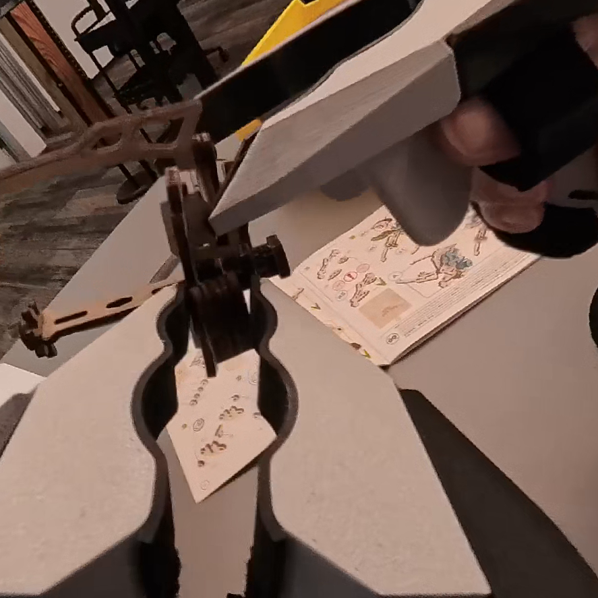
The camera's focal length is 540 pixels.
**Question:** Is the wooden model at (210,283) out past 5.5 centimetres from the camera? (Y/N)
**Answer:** Y

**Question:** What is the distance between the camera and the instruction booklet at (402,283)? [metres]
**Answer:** roughly 0.393 metres

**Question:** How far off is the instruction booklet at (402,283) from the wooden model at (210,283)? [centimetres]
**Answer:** roughly 27.2 centimetres

